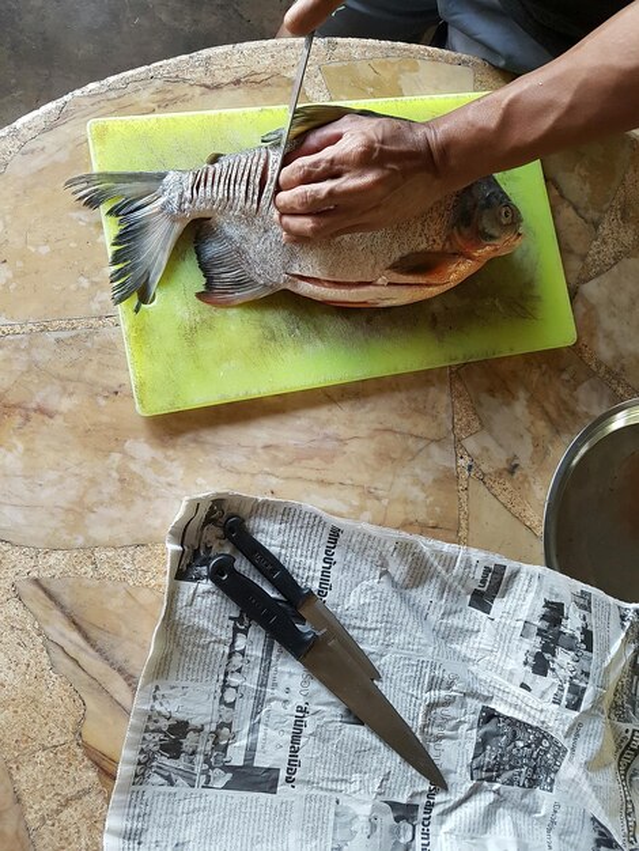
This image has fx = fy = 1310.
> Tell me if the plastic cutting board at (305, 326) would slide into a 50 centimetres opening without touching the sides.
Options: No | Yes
Yes
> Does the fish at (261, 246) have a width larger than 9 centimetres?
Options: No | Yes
Yes
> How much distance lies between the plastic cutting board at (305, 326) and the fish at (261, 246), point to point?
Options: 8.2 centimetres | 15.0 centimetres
8.2 centimetres
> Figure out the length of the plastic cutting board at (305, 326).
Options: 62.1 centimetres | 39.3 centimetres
39.3 centimetres
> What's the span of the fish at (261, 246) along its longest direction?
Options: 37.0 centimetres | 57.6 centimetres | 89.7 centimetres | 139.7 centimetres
37.0 centimetres
